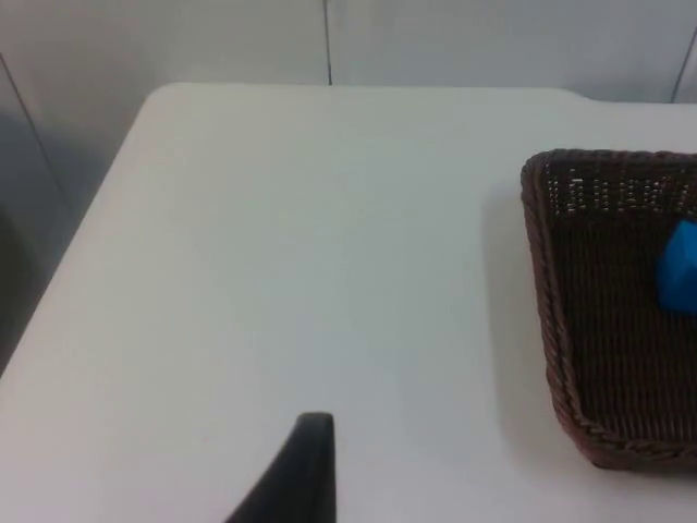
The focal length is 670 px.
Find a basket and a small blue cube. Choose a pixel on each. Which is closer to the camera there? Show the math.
Basket: pixel (603, 209), depth ≈ 59.6 cm
Small blue cube: pixel (676, 275), depth ≈ 51.0 cm
Comparison: 51.0 < 59.6
Closer to the camera: small blue cube
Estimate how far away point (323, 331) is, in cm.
53.7
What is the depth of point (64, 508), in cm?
44.1
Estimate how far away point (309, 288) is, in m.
0.570
